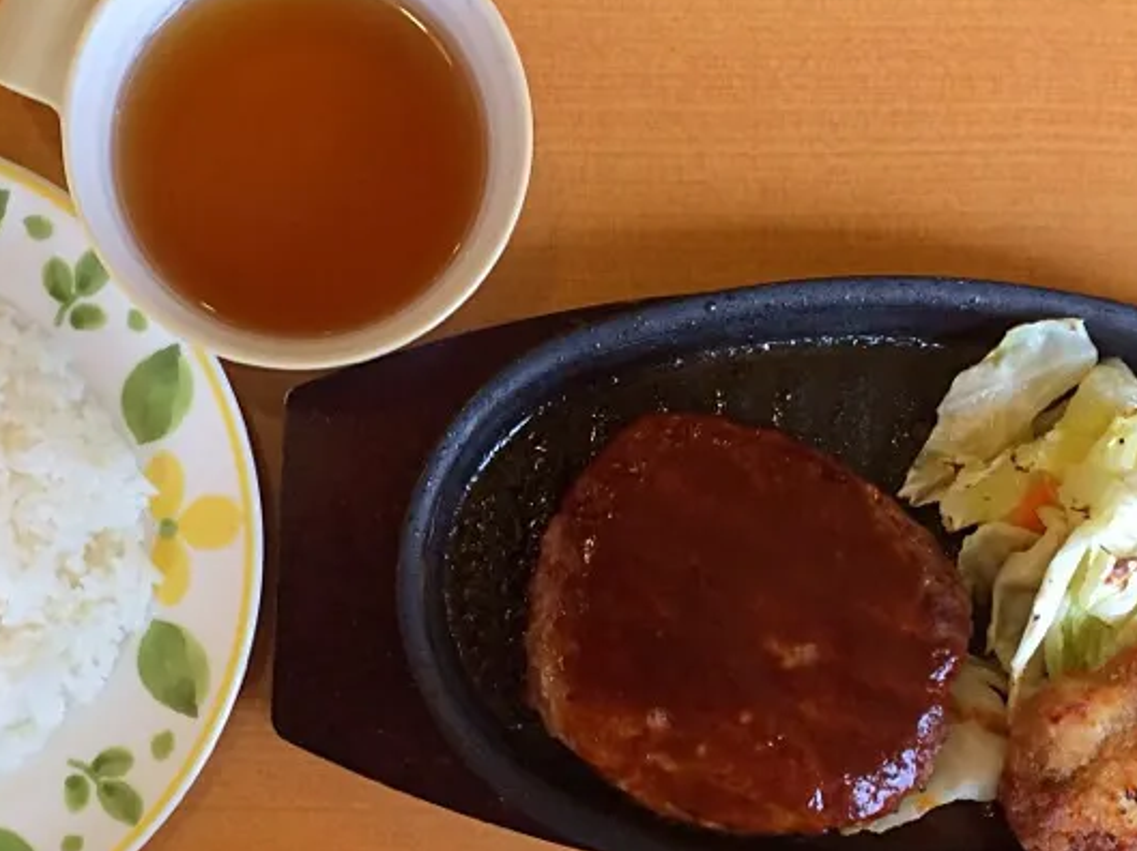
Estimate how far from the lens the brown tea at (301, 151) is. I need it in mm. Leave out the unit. 476
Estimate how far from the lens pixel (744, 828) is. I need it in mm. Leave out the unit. 488
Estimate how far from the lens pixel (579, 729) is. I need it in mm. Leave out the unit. 491
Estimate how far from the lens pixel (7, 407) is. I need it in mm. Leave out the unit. 504
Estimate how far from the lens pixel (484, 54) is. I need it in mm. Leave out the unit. 460
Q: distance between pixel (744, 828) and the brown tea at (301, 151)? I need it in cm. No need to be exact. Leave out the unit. 20
